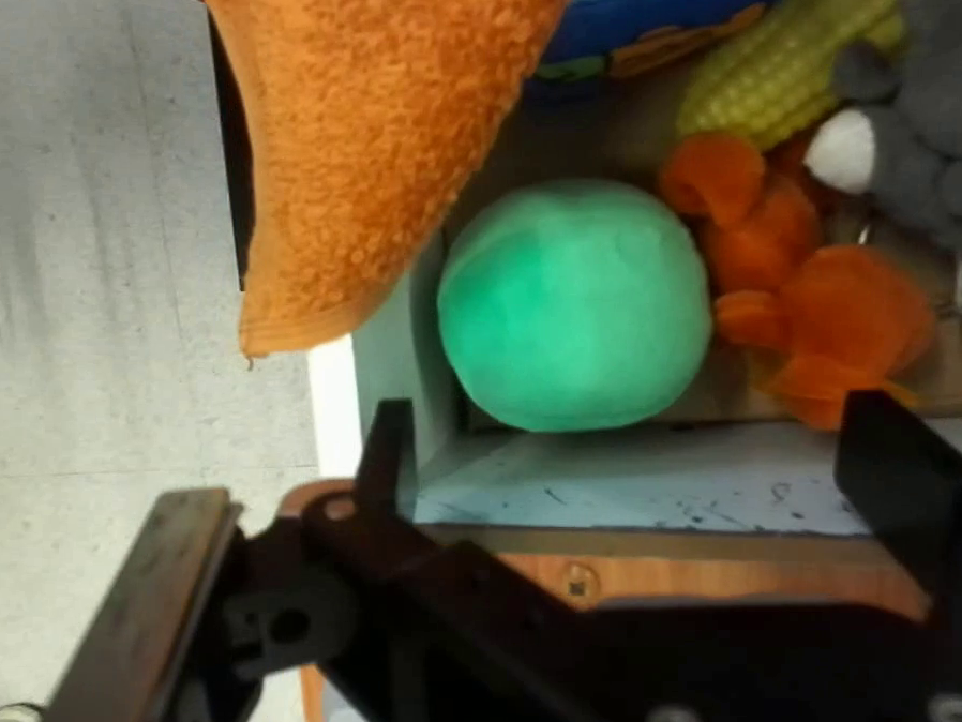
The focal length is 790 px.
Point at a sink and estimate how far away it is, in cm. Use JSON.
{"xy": [613, 485], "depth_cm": 18.2}
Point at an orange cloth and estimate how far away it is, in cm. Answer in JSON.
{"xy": [379, 143], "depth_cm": 13.2}
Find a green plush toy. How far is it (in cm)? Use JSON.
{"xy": [575, 304], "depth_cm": 17.6}
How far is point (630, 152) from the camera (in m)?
0.226
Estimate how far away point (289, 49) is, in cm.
12.7
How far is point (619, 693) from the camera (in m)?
0.071
